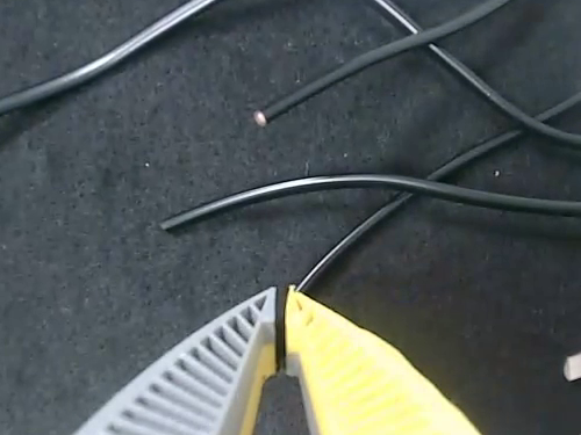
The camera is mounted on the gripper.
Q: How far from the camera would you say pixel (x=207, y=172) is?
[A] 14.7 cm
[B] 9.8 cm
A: [A]
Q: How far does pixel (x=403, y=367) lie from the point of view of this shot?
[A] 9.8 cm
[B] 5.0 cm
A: [A]
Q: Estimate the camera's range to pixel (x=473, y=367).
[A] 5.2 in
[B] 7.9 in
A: [A]
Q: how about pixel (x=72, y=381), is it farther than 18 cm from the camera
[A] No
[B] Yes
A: [A]
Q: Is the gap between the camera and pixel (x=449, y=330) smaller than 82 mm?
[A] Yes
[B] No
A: [B]
